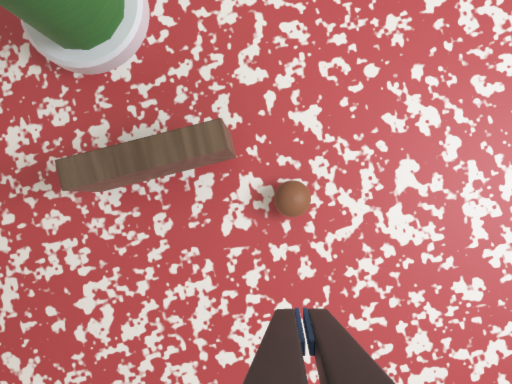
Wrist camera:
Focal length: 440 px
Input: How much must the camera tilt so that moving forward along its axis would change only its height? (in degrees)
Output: 2
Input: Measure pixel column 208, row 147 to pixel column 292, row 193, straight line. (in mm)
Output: 70
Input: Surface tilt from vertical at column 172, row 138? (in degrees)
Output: 90
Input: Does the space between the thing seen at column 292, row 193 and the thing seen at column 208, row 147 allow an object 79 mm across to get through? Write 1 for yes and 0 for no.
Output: 0
